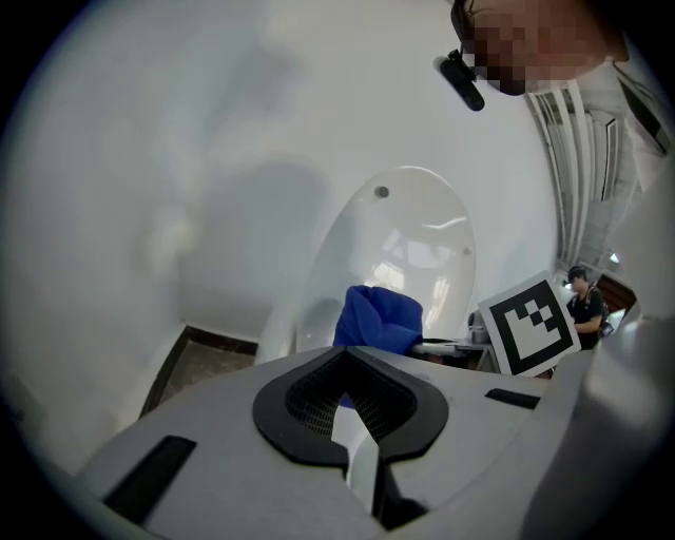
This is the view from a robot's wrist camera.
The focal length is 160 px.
direct distance the point at (252, 146)–the point at (327, 403) (mm)	562
true distance the point at (319, 232) to the point at (271, 208) (mm)	164
viewer distance to the point at (319, 232) (mm)	500
extra depth of the point at (327, 191) over the point at (327, 403) (mm)	376
true distance the point at (327, 191) to the point at (281, 208) (mm)	149
